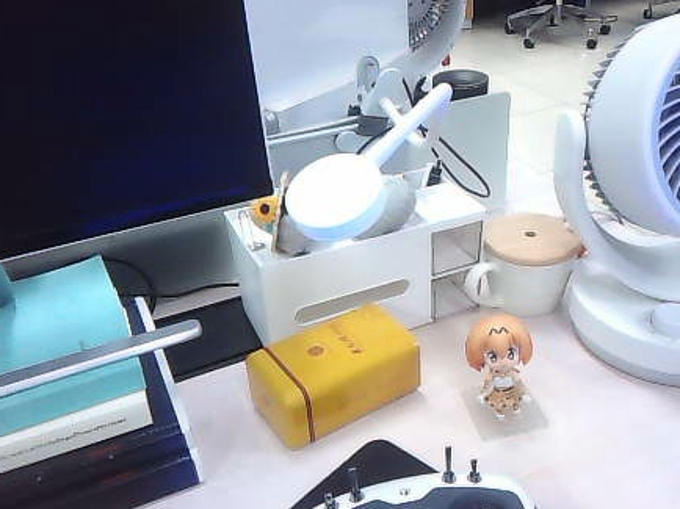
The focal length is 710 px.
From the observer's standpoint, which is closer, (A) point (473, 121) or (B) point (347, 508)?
(B) point (347, 508)

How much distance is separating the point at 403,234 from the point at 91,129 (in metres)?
0.283

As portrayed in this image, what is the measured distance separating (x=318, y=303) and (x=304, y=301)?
0.047ft

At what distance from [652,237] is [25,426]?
59.7 centimetres

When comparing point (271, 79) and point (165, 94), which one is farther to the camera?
point (271, 79)

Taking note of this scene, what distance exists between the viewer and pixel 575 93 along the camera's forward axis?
3660 mm

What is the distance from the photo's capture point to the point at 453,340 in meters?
0.719

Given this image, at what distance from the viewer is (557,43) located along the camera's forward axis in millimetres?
4502

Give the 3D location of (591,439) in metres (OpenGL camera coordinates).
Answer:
(0.214, -0.158, -0.587)

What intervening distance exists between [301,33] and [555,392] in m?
0.495

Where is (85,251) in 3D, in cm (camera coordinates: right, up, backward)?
(-25.2, 0.3, -74.5)

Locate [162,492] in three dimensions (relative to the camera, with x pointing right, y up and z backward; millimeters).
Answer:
(-139, -188, -576)

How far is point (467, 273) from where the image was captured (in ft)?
2.382

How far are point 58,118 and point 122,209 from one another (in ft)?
0.273

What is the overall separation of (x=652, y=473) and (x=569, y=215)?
0.243 m

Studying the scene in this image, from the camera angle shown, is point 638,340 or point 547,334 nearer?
point 638,340

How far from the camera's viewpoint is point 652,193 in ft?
1.771

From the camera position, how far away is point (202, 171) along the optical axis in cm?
59.2

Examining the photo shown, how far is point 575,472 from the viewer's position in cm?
56.0

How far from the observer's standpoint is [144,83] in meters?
0.543

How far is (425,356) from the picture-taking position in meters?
0.703

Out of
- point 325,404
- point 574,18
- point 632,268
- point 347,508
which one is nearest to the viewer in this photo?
point 347,508

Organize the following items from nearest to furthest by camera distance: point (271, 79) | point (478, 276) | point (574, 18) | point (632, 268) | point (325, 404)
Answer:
point (325, 404) → point (632, 268) → point (478, 276) → point (271, 79) → point (574, 18)
